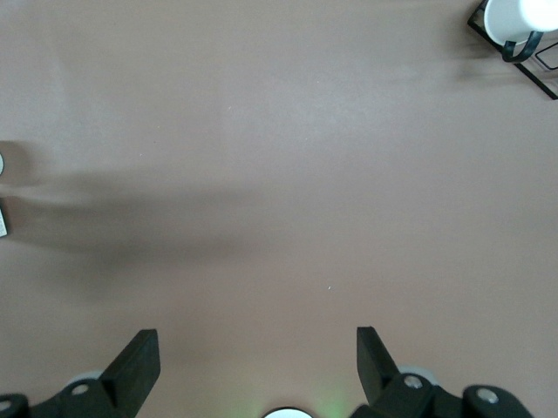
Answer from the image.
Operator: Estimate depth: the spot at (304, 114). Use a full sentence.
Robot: Relative to the camera, the spot at (304, 114) sits at a depth of 61.2 cm.
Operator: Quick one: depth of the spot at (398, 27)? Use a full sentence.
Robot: The z-distance from the camera to the spot at (398, 27) is 58.4 cm.
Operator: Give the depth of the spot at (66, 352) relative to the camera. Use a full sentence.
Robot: Seen from the camera, the spot at (66, 352) lies at a depth of 69.9 cm.
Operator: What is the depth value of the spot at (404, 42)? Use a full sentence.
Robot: The estimated depth of the spot at (404, 42) from the camera is 59.0 cm.
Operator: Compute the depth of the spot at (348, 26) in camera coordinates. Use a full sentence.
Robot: The spot at (348, 26) lies at roughly 58.2 cm from the camera.
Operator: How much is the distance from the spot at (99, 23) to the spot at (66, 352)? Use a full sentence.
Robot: Between the spot at (99, 23) and the spot at (66, 352), the distance is 64.7 cm.
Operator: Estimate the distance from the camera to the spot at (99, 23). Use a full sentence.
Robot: Looking through the camera, the spot at (99, 23) is about 57.2 cm away.
